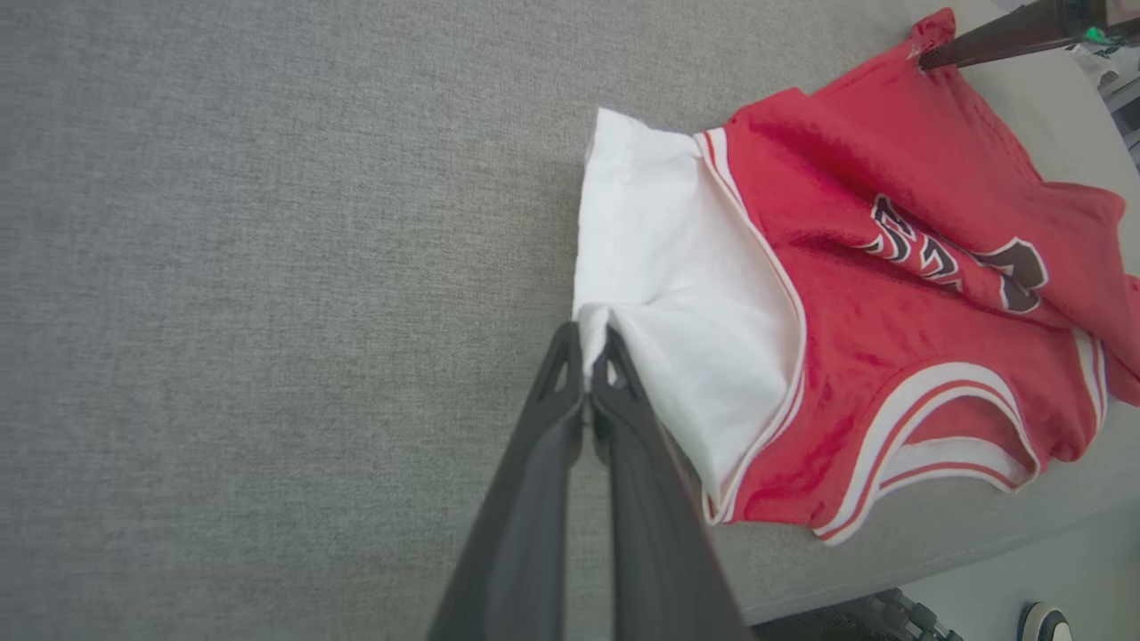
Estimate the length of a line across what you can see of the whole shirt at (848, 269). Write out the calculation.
Actual span ≈ 19.8 cm
Opposite edges: (796, 89), (910, 483)
Apparent span = √((910 - 796)² + (483 - 89)²) = 410 px
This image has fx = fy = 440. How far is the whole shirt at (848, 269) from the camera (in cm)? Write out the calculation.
Depth = focal length · actual span / apparent span = 440 · 19.8 / 410 = 21.2 cm
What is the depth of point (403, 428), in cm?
14.2
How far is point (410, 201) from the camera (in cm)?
15.3
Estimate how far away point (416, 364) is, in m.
0.146
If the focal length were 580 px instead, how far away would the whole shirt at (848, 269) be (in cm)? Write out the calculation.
Depth = focal length · actual span / apparent span = 580 · 19.8 / 410 = 28.0 cm
